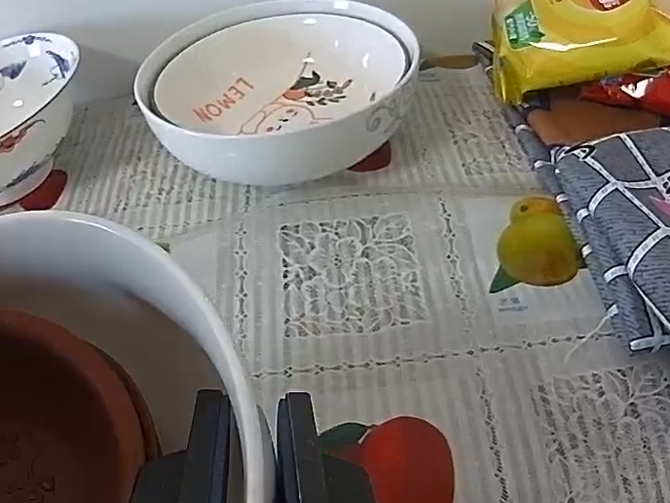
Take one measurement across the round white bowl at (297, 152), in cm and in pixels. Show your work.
True size ~ 18.7 cm
Opposite edges: (142, 112), (417, 72)
Size in pixels = sqrt((417 - 142)**2 + (112 - 72)**2) = 278 px
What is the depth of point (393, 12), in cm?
48.0
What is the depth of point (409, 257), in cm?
33.8
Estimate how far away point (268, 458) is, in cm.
8.8
